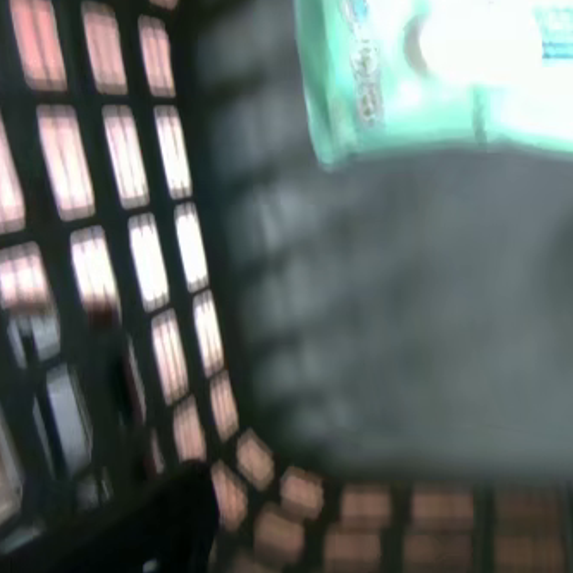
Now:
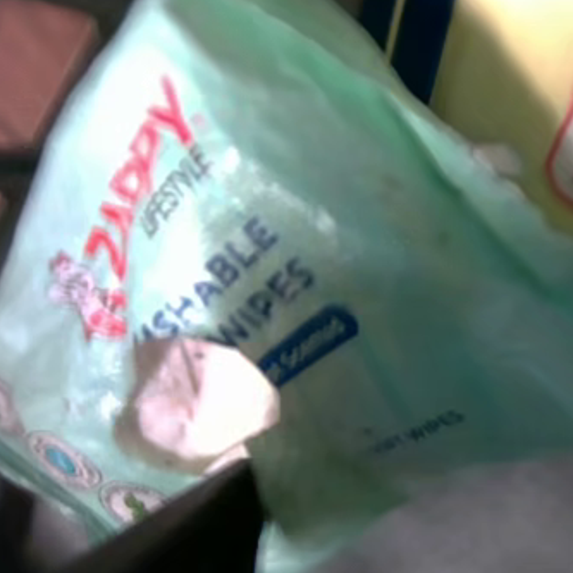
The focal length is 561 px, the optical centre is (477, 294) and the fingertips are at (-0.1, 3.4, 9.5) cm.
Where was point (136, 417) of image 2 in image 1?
[417, 39]
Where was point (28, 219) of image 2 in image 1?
out of view
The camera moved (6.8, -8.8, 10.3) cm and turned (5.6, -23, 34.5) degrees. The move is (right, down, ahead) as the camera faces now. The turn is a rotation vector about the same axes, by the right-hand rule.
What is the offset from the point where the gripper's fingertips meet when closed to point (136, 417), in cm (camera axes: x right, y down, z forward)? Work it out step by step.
In image 1: (417, 39)
Lens distortion: small
With the camera's turn undone = (417, 39) rotated by (-5.6, 23, -34.5) degrees = (516, 112)
Parallax in x = 516 - 136 = 380 px
Pixels from centre = 516 - 477 = 39 px
Depth = (focal length * move right - pixels from centre * move ahead) / parallax = (561 * 6.8 - 39 * 10.3) / 380 = (3814.8 - 401.7) / 380 = 3413.1 / 380 = 9.0 cm
Right of the camera = (x - centre x) * depth / focal length = (136 - 477) * 9.0 / 561 = -5.5 cm
Down from the camera = (y - centre y) * depth / focal length = (417 - 294) * 9.0 / 561 = 2.0 cm
Offset = (right, down, depth) - fingertips = (-5.5, 2.0, 9.0) - (-0.1, 3.4, 9.5) = (-5.4, -1.4, -0.5) cm
Between the fingers? no
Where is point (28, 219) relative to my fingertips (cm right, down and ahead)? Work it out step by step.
In image 1: out of view, so can't triangulate
Depth ≈ 8.0 cm
Right of the camera = (x - centre x) * depth / focal length = (28 - 477) * 8.0 / 561 = -6.4 cm
Down from the camera = (y - centre y) * depth / focal length = (219 - 294) * 8.0 / 561 = -1.1 cm
Offset = (right, down, depth) - fingertips = (-6.4, -1.1, 8.0) - (-0.1, 3.4, 9.5) = (-6.3, -4.5, -1.5) cm
Between the fingers? no
